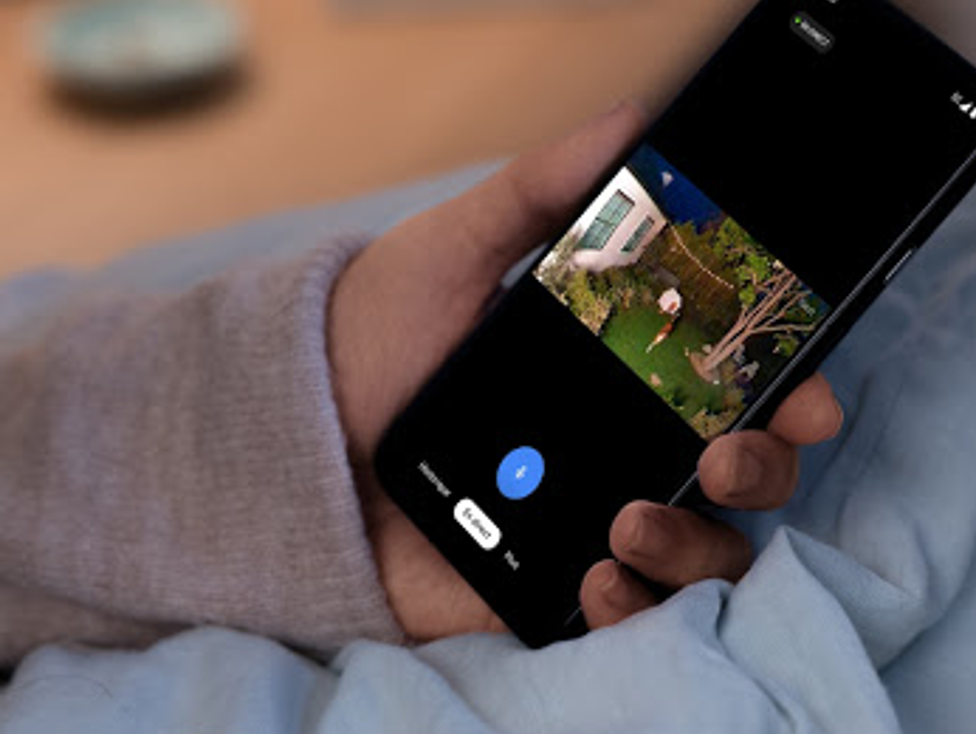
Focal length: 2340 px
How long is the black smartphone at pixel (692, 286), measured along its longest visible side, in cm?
15.0 centimeters

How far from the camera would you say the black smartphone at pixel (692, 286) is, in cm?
49.2 centimeters

